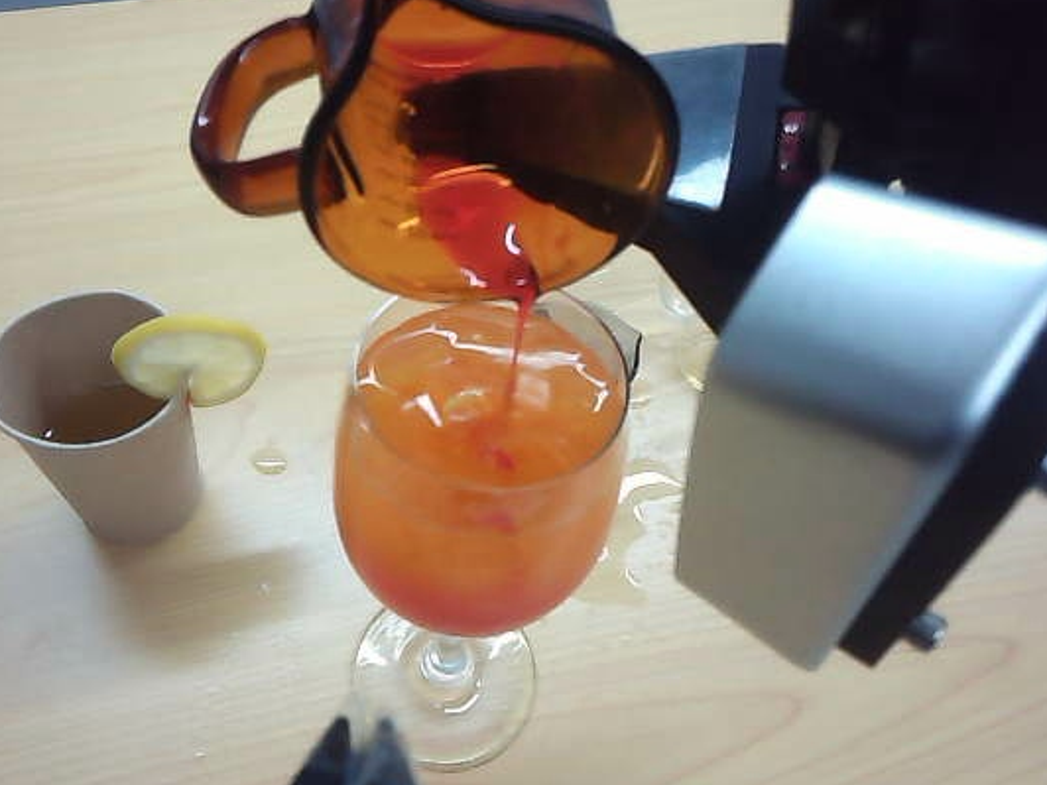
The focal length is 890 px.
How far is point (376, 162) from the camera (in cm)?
14.7
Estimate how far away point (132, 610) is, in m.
0.374
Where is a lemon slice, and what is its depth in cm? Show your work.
Pixel: (189, 359)
Opposite edges: (115, 345), (260, 371)
Span in the image = √((260 − 115)² + (371 − 345)²) = 147 px
Physical span ≈ 5.2 cm
Distance = focal length × physical span ÷ span in the image = 890 × 5.2 ÷ 147 = 31.5 cm
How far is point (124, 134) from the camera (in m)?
0.561
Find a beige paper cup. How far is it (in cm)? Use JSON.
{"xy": [97, 406], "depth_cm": 38.6}
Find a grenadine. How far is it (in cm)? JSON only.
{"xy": [526, 282], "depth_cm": 16.4}
